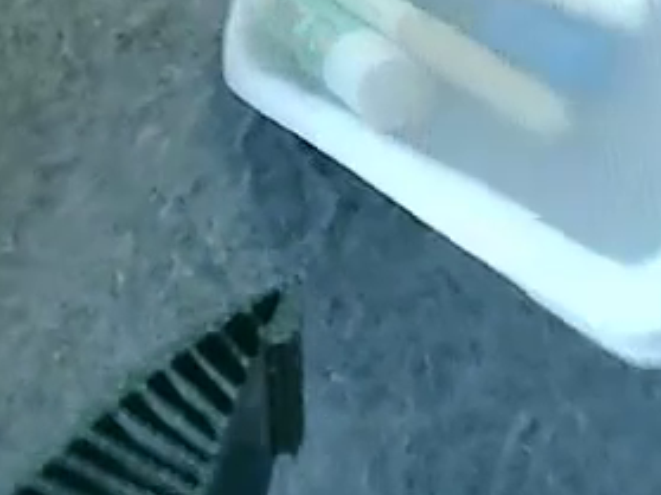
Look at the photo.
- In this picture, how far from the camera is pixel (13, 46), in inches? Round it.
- Roughly 15 in.
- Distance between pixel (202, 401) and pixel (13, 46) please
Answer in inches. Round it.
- Looks like 12 in.
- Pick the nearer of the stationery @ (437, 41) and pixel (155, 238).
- The stationery @ (437, 41) is closer.
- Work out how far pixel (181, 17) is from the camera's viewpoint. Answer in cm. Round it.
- 35 cm, roughly.
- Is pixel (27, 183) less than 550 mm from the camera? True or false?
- True
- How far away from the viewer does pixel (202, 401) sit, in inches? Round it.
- Maybe 4 in.
